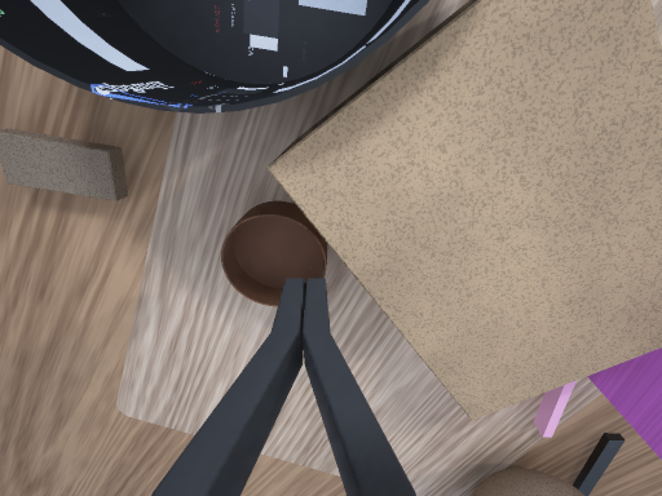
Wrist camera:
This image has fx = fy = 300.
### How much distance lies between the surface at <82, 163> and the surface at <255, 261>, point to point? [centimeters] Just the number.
11

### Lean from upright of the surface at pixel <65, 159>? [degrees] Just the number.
90

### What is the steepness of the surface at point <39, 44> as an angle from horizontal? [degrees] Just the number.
86

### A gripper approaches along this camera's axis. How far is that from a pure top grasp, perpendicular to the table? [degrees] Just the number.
27

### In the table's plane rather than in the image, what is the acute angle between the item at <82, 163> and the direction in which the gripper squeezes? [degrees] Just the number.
9

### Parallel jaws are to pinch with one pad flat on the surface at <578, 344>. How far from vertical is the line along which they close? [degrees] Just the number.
0

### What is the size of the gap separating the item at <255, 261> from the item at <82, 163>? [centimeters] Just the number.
7

